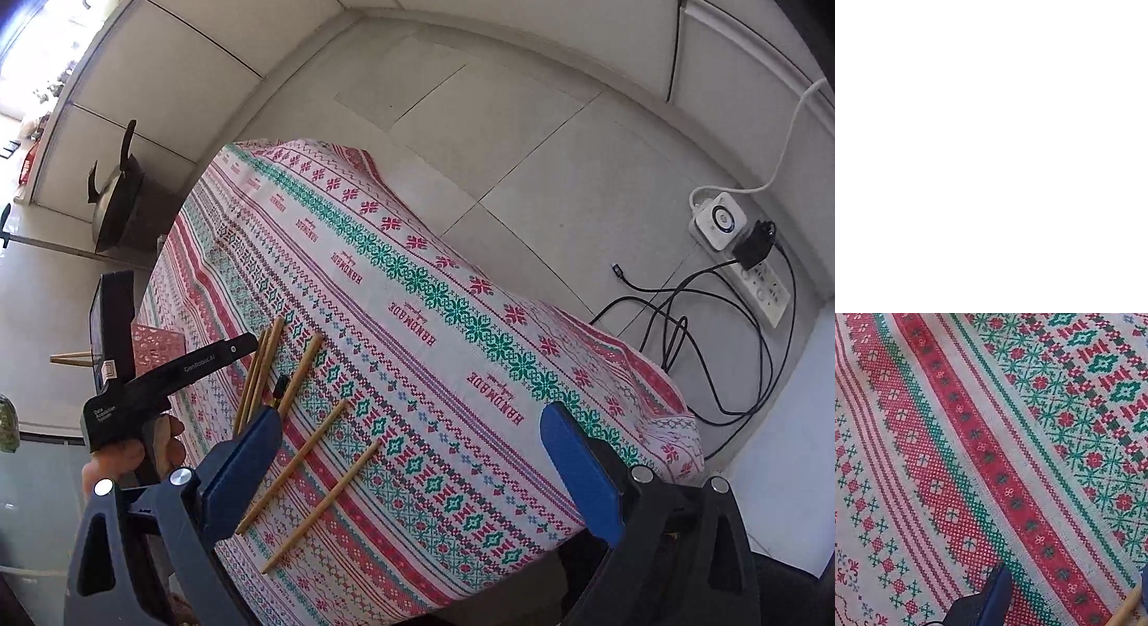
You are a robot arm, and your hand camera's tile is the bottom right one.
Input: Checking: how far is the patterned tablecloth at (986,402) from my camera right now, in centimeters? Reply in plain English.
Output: The range from the camera to the patterned tablecloth at (986,402) is 15 cm.
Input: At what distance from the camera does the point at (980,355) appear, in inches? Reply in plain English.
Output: The range from the camera to the point at (980,355) is 6 in.
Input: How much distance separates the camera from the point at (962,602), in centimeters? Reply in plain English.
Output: The camera is separated from the point at (962,602) by 10 cm.
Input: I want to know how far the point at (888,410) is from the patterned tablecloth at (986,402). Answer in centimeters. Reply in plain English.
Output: The estimated distance from the patterned tablecloth at (986,402) to the point at (888,410) is 5 cm.
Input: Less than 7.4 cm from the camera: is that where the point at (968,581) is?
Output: No.
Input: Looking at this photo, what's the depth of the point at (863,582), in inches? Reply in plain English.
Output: Seen from the camera, the point at (863,582) lies at a depth of 6 in.
